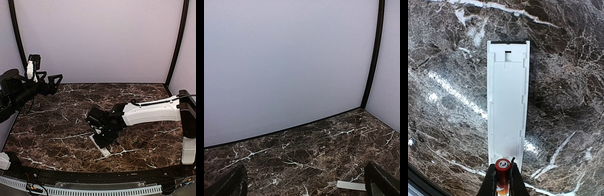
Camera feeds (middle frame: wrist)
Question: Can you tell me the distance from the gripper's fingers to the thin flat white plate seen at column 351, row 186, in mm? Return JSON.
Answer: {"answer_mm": 438}

